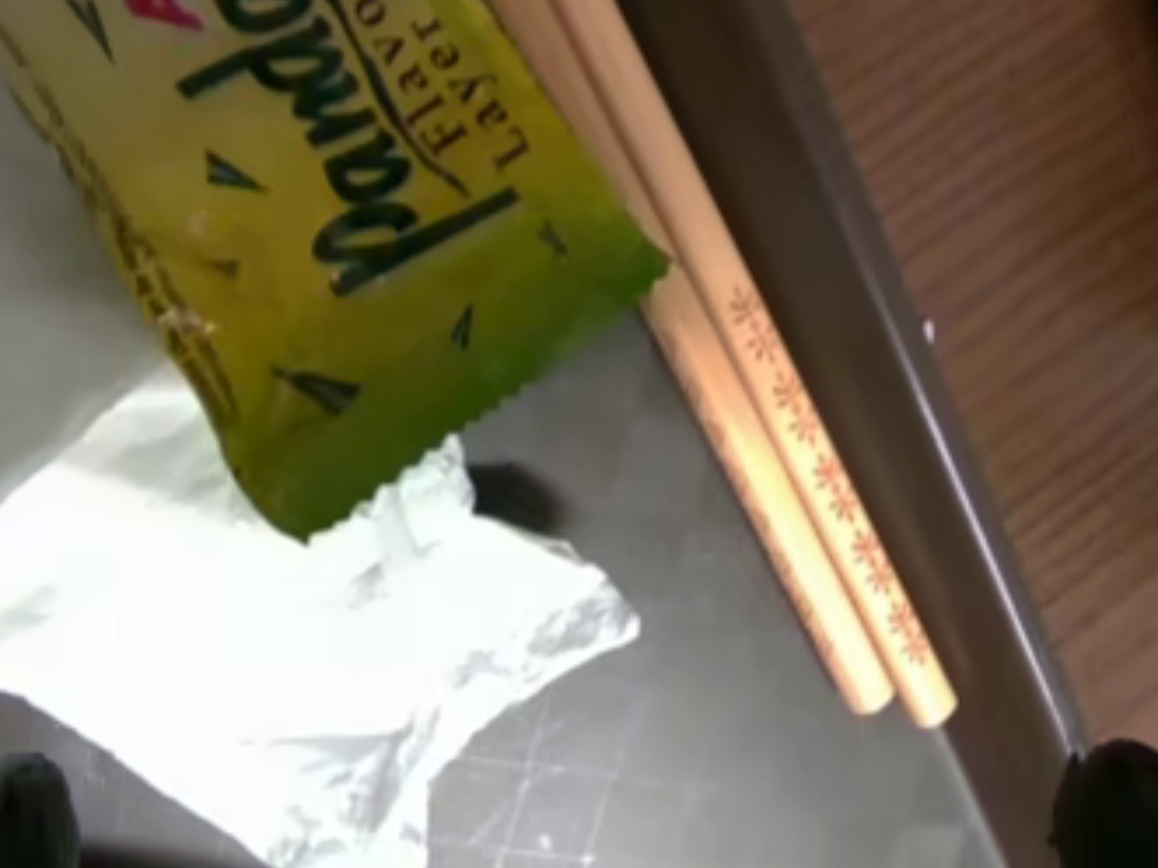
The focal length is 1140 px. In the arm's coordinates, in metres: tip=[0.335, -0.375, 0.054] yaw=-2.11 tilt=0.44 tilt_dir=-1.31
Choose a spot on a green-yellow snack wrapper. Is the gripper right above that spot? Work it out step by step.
Green-yellow snack wrapper: pixel (372, 239)
Going straight down, the gripper lands at: (455, 639)
Error right in the picture: about -0.010 m
Error up in the picture: about 0.046 m
Picture right, in the arm's axes = (cos(yaw), sin(yaw)) = (cos(-2.11), sin(-2.11)) = (-0.513, -0.858)
Picture up, in the arm's axes = (-sin(yaw), cos(yaw)) = (0.858, -0.513)
Move = error right * picture right + error up * picture up = -0.010 * (-0.513, -0.858) + 0.046 * (0.858, -0.513) = (0.045, -0.015) m
New position = tip + move = (0.335, -0.375) + (0.045, -0.015) = (0.380, -0.390) m
Length of the move = sqrt(0.045^2 + (-0.015)^2) = 0.047 m
Lined up (within 0.02 m)? 0.047 >= 0.02, so no
